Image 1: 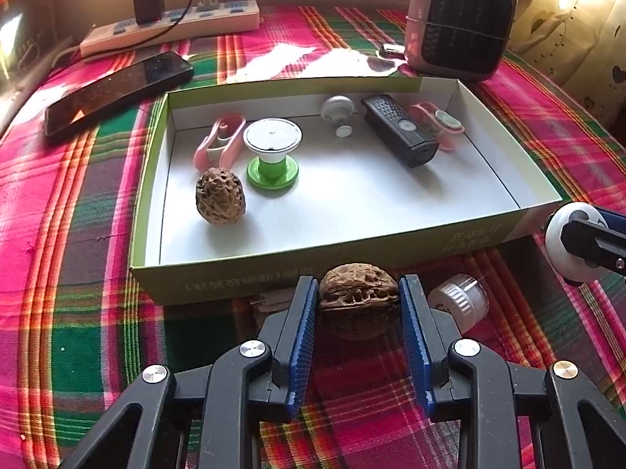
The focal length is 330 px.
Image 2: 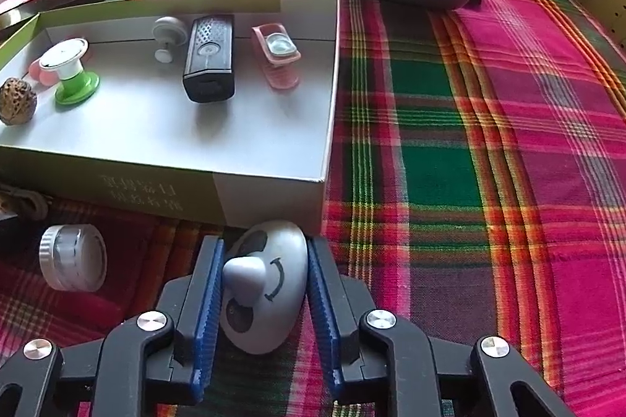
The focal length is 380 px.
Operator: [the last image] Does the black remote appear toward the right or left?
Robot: Left.
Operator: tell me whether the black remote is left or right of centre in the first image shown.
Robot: Right.
